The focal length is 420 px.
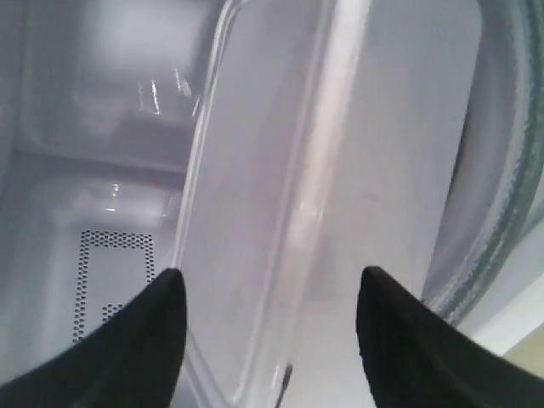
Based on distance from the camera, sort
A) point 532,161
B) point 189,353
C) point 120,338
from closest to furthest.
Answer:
point 120,338
point 532,161
point 189,353

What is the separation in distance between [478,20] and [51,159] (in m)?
0.348

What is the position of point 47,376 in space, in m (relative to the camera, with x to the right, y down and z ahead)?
(-0.035, 0.030, 0.066)

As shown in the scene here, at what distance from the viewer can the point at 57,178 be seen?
1.197 feet

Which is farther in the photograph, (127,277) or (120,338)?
(127,277)

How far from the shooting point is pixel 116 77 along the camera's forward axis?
1.174ft

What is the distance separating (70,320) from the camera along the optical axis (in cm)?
28.3

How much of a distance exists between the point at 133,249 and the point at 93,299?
0.056m

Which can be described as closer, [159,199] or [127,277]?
[127,277]

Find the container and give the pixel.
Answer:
[339,170]

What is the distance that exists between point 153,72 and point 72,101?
73 millimetres

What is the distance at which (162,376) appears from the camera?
95 mm

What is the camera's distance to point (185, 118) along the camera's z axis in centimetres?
39.2

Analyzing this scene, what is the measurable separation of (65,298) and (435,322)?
27.6 cm

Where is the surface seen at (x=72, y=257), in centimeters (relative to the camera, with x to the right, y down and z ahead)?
(-15.1, 5.5, 32.2)

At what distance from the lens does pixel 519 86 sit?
0.143m

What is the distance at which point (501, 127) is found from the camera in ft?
0.483

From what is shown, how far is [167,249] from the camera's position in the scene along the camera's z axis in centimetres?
35.6
